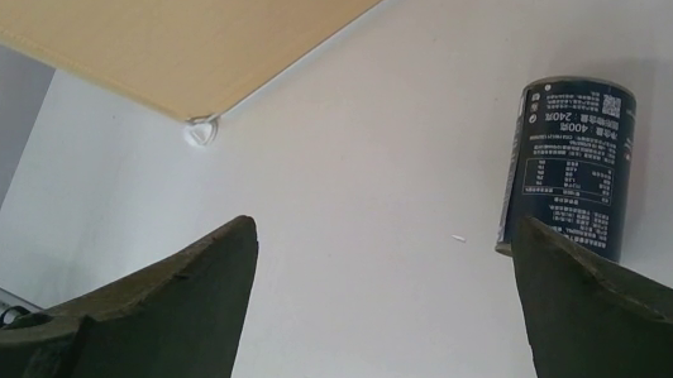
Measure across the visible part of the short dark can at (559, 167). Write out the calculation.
True size ~ 6.9 cm
Edges: (509, 162), (629, 176)
Size in pixels = sqrt((629 - 509)**2 + (176 - 162)**2) = 121 px
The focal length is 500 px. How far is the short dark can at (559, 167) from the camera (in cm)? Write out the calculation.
Distance = focal length * true size / size in pixels = 500 * 6.9 / 121 = 28.5 cm
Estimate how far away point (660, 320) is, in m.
0.072
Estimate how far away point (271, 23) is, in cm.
43.6
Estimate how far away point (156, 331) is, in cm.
8.5
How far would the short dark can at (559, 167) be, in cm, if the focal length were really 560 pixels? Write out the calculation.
Distance = focal length * true size / size in pixels = 560 * 6.9 / 121 = 31.9 cm
